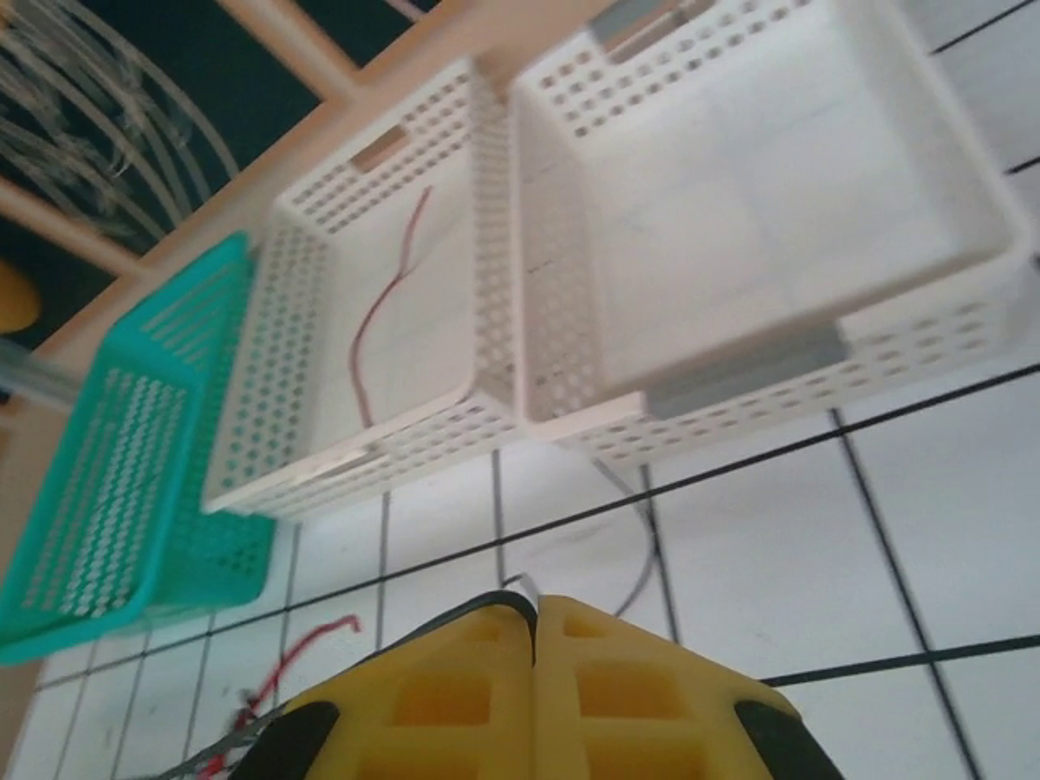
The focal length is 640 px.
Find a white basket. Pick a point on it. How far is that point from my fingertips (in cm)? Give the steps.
Where the fingertips would meet: pixel (533, 633), depth ≈ 9.3 cm
White basket: pixel (771, 228), depth ≈ 36.6 cm
Ahead = object depth - fingertip depth = 36.6 - 9.3 = 27.3 cm
Right of the fingertips ≈ 14.2 cm
Down from the fingertips ≈ -13.1 cm
Distance = sqrt(ahead^2 + right^2 + down^2) = sqrt(27.3^2 + 14.2^2 + (-13.1)^2) = 33.4 cm
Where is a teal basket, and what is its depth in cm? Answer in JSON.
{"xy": [121, 553], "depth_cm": 61.5}
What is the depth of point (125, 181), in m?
0.630
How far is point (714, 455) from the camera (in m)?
0.330
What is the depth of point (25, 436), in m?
0.817
